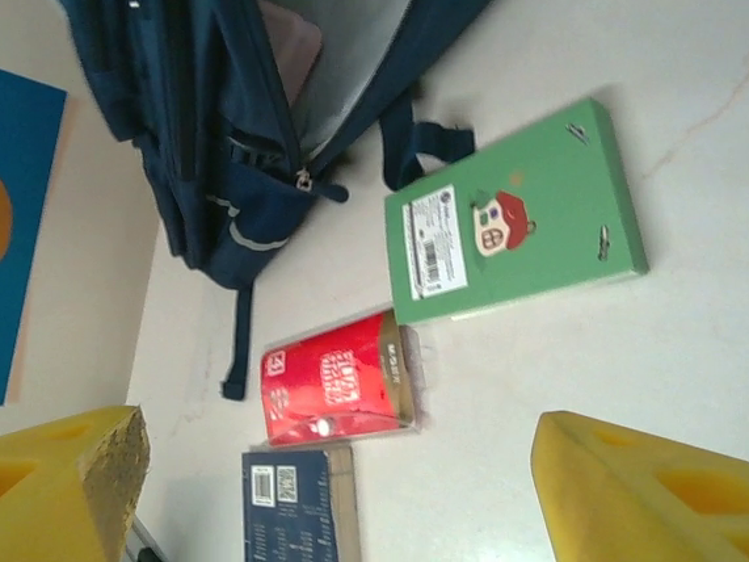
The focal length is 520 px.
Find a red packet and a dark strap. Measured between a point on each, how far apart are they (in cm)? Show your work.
Red packet: at (333, 385), depth: about 36.9 cm
Dark strap: at (235, 382), depth: about 47.5 cm
Offset in the image plane: about 9.4 cm
Depth offset = 47.5 - 36.9 = 10.6 cm
Distance = sqrt(offset in the image plane^2 + depth offset^2) = sqrt(9.4^2 + 10.6^2) = 14.2 cm
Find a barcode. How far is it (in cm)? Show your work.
Position in the image: (261, 472)
Opposite edges: (263, 466), (263, 506)
Size in pixels = 506 - 466 = 40 px
Real size: about 3.0 cm
Depth = focal length * real size / size in pixels = 520 * 3.0 / 40 = 39.0 cm
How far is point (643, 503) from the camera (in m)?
0.062
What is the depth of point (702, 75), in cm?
23.5
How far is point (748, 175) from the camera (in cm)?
21.6
